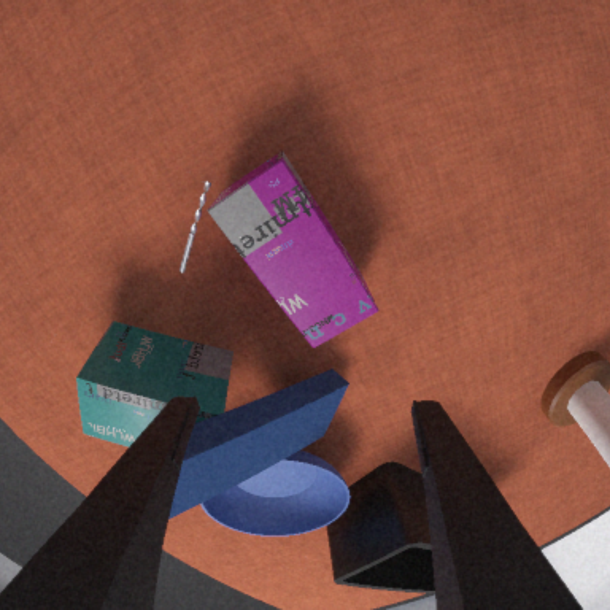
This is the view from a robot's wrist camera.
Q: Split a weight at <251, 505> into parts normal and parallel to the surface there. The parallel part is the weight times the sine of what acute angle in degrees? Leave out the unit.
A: 42
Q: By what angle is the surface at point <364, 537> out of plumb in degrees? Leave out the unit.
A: 0
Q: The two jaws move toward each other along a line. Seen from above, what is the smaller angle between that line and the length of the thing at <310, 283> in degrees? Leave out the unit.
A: 60
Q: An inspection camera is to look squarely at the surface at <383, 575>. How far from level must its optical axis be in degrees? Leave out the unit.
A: 0
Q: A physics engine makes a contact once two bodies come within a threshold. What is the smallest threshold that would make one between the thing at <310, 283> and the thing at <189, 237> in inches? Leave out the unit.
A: 0.3
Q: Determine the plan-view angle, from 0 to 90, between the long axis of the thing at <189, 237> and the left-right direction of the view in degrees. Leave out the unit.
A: 68
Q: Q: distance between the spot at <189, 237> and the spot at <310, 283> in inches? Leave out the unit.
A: 3.3
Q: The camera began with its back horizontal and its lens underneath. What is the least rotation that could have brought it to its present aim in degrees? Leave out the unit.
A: 29
